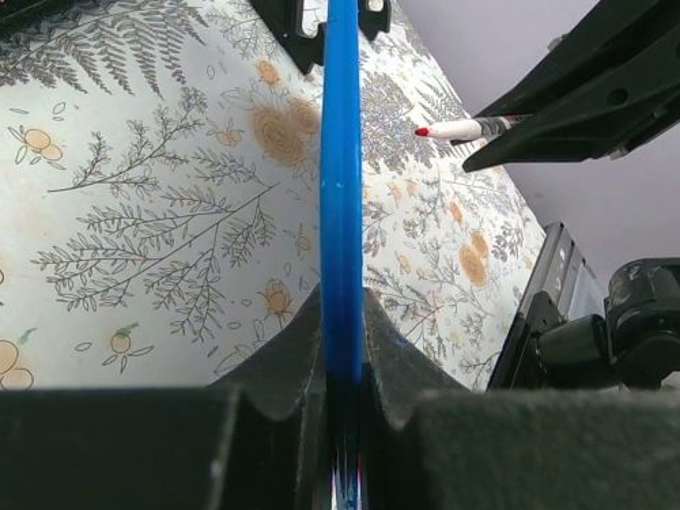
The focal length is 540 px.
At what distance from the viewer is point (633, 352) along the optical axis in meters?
0.390

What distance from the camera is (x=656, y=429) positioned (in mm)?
32

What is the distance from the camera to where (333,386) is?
0.094 meters

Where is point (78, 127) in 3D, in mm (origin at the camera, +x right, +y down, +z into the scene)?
(-119, -58, 241)

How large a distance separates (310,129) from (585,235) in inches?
18.57

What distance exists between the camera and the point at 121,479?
31 mm

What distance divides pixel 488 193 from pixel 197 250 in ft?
1.309

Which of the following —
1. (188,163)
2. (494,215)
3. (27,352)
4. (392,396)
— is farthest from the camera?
(494,215)

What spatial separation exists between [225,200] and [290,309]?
6.8cm

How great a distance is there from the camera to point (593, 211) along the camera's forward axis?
0.677 m

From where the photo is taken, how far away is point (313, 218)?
0.337m

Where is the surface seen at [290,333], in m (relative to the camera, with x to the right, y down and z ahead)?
(-0.010, 0.016, 0.107)

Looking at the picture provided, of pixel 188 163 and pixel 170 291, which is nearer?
pixel 170 291

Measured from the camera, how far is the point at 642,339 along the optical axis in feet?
1.264

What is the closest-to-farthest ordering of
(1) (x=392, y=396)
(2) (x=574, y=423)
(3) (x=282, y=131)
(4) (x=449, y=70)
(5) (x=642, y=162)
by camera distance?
1. (2) (x=574, y=423)
2. (1) (x=392, y=396)
3. (3) (x=282, y=131)
4. (5) (x=642, y=162)
5. (4) (x=449, y=70)

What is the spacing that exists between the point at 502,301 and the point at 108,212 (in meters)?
0.362

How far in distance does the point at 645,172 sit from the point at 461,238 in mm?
312

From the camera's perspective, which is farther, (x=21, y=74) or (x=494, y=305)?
(x=494, y=305)

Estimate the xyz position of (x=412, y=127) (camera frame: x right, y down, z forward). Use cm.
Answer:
(7.0, -12.3, 50.8)

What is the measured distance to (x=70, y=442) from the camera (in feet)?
0.105

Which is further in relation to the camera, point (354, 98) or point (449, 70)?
point (449, 70)

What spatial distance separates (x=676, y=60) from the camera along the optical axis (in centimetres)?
22.2

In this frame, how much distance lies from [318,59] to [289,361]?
355 millimetres
